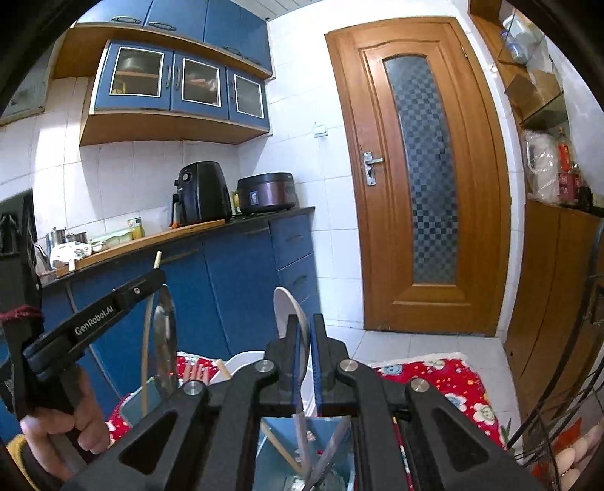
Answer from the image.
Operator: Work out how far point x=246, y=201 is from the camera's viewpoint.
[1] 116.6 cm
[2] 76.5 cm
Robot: 1
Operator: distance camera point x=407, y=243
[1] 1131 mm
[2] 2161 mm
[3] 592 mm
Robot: 1
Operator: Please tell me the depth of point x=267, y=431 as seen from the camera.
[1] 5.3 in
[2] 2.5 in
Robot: 1
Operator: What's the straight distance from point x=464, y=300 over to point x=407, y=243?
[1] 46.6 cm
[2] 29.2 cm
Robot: 1
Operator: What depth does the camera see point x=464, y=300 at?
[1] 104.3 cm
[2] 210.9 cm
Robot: 1
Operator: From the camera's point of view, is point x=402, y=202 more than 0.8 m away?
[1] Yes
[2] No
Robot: 1
